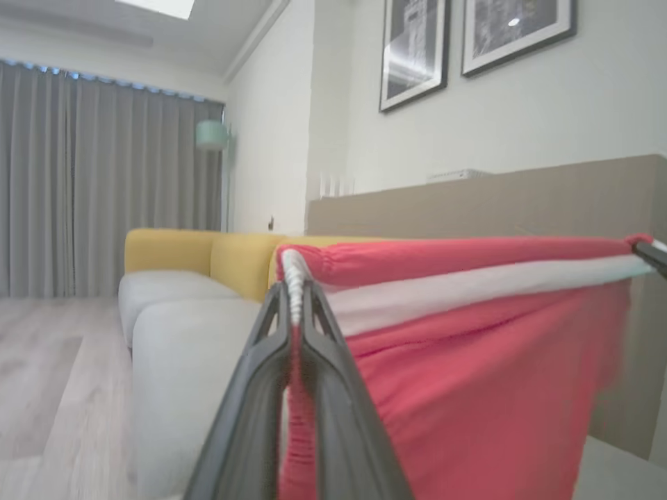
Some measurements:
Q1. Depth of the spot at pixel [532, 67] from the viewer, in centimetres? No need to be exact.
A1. ~125 centimetres

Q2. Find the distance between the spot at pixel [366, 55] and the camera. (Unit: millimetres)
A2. ~2020 millimetres

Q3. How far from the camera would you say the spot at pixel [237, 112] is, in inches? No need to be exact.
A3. ~127 inches

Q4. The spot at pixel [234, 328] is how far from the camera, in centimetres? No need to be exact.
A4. ~102 centimetres

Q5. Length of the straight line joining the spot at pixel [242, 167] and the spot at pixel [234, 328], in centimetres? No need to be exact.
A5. ~231 centimetres

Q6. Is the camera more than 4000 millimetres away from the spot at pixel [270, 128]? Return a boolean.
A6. false

